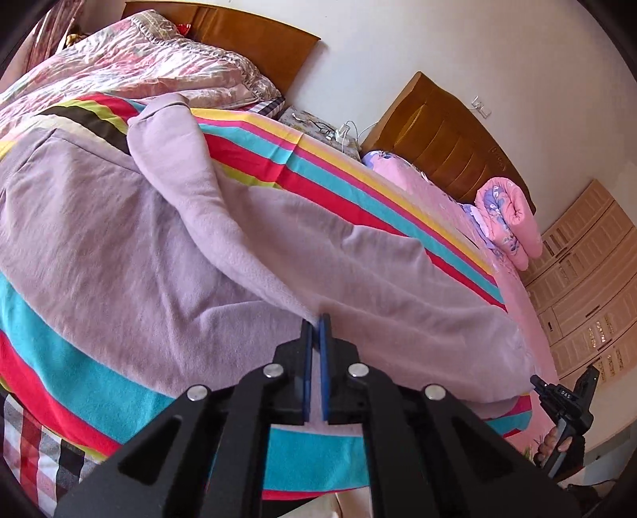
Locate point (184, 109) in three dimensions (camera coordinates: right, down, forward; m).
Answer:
(-0.188, -0.213, 0.257)

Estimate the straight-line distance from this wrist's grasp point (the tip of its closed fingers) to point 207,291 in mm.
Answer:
106

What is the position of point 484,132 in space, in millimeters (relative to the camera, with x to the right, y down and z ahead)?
(1210, -951, 1313)

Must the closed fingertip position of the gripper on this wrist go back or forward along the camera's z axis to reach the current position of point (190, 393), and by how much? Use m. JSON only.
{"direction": "back", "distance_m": 0.066}

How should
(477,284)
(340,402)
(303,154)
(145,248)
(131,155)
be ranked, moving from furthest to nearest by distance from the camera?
(477,284), (303,154), (131,155), (145,248), (340,402)

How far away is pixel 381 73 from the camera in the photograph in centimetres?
117.7

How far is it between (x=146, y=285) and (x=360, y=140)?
1.676m

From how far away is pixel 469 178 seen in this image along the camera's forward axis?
151.5cm

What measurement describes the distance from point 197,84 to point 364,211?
916mm

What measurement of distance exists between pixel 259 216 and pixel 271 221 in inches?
0.59

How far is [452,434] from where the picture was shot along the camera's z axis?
0.049m

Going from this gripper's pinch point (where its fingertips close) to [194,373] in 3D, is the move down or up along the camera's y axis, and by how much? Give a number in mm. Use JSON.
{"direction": "down", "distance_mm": 43}

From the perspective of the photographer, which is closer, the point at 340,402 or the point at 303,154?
the point at 340,402

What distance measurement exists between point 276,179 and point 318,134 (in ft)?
3.377

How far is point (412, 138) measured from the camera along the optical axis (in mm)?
1342

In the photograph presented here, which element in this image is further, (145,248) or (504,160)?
(504,160)

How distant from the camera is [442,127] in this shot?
1.289 m

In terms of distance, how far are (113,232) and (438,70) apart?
182.2 centimetres

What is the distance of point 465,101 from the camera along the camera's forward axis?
123.0 centimetres

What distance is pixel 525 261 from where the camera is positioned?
1448mm

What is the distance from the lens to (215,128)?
35.9cm

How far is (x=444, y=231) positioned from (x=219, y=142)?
0.556 metres

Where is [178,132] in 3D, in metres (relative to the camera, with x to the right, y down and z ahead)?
(-0.173, -0.160, 0.237)

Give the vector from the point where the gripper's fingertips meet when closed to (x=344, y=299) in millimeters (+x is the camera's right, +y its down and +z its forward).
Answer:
(27, 5, 131)

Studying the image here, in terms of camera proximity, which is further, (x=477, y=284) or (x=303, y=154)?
(x=477, y=284)

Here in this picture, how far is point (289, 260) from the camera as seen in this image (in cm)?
25.6

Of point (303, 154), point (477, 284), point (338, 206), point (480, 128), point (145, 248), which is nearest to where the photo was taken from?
point (145, 248)
